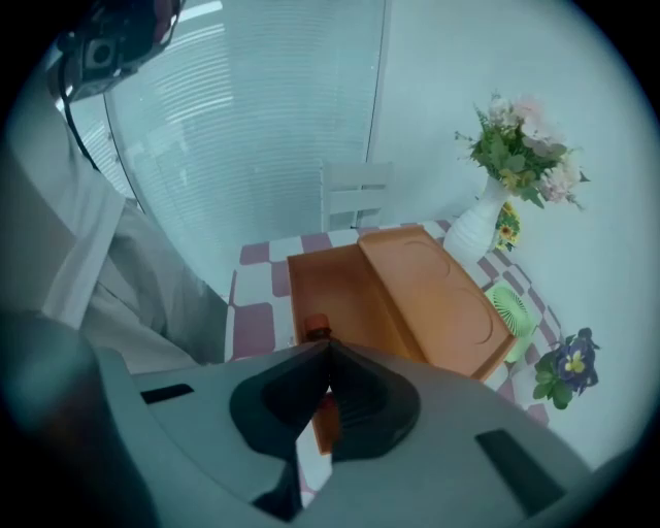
Q1. Could you check which is nearer to the camera, point <408, 193> or point <386, 291>?
A1. For point <408, 193> versus point <386, 291>, closer to the camera is point <386, 291>.

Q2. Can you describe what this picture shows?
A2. A gripper reaches toward an open brown box on a table with a checkered cloth, with a white vase of flowers and a white chair nearby.

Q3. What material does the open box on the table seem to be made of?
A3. Brown cardboard

